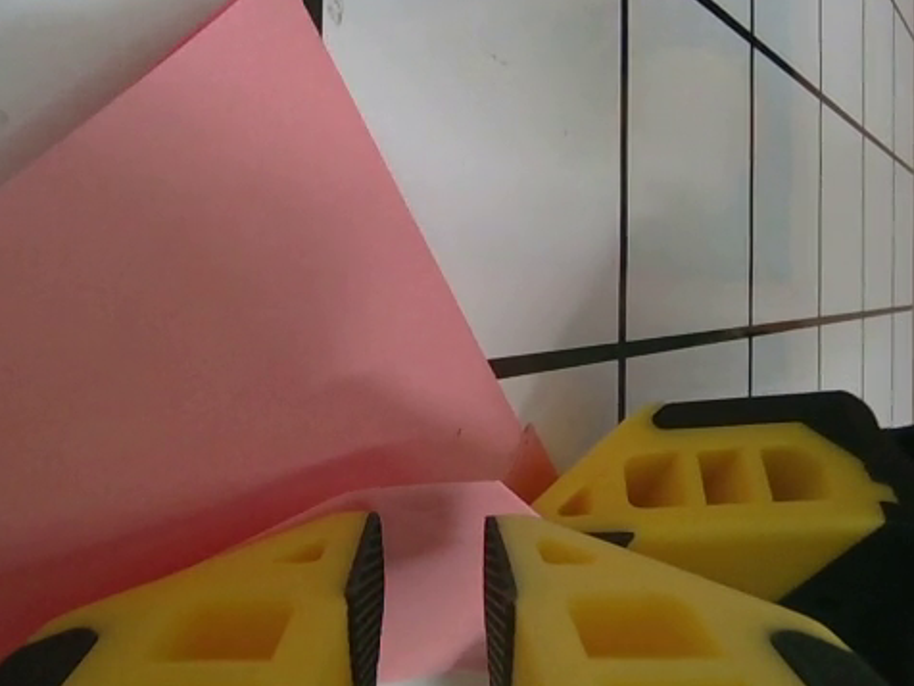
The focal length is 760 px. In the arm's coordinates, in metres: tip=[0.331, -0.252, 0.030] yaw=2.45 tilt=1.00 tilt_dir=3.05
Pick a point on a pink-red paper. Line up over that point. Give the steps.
Pink-red paper: pixel (189, 335)
Where the gripper would land: (319, 518)
Error right in the picture ≈ -0.023 m
Error up in the picture ≈ 0.026 m
Picture right, in the arm's axes = (cos(yaw), sin(yaw)) = (cos(2.45), sin(2.45)) = (-0.770, 0.638)
Picture up, in the arm's axes = (-sin(yaw), cos(yaw)) = (-0.638, -0.770)
Move = error right · picture right + error up · picture up = -0.023 · (-0.770, 0.638) + 0.026 · (-0.638, -0.770) = (0.001, -0.035) m
Target = tip + move = (0.331, -0.252) + (0.001, -0.035) = (0.332, -0.287) m
Length of the move = √(0.001² + (-0.035)²) = 0.035 m
Already lined up (within 0.02 m)? 0.035 ≥ 0.02, so no
